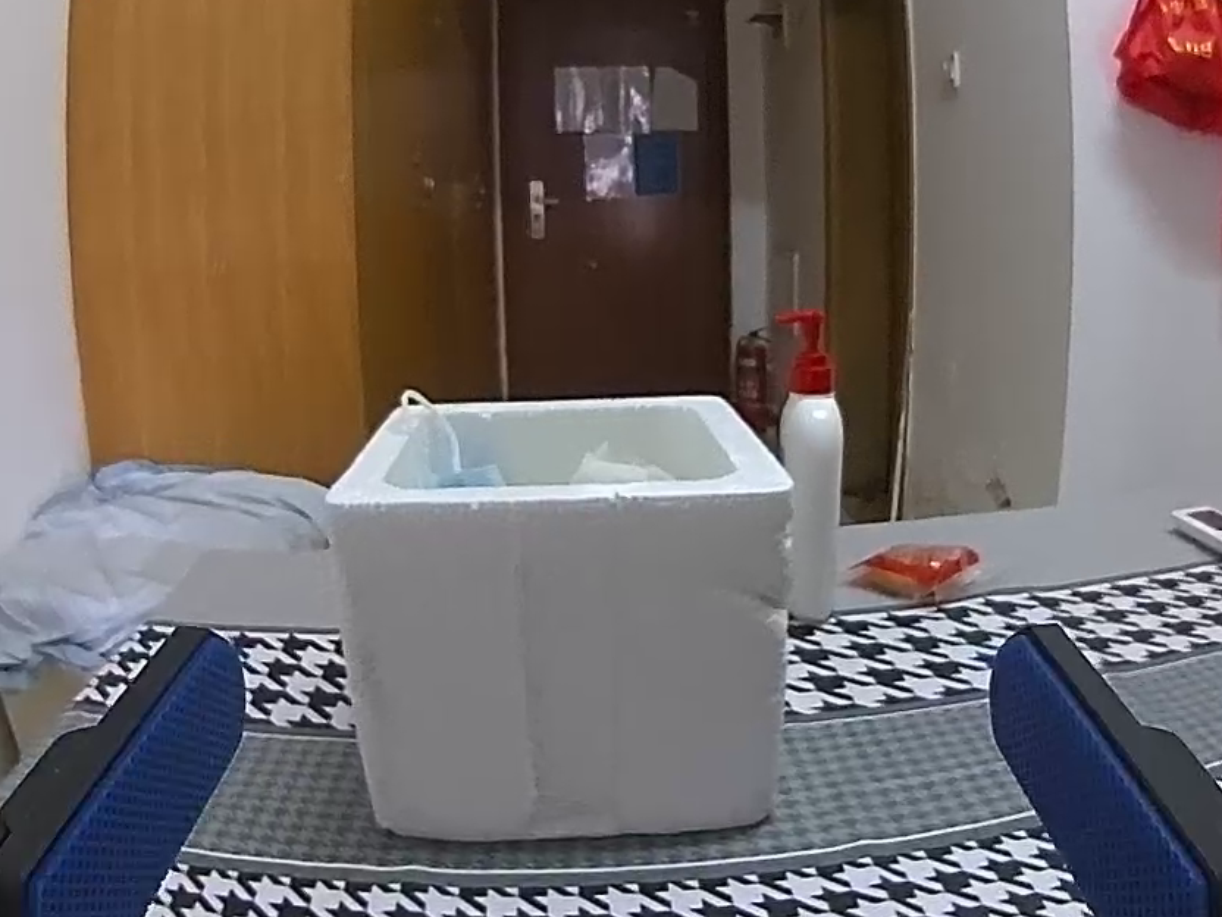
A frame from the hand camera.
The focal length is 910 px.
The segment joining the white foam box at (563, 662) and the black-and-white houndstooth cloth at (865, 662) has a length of 9.7 in.
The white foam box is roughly 6.7 in across.
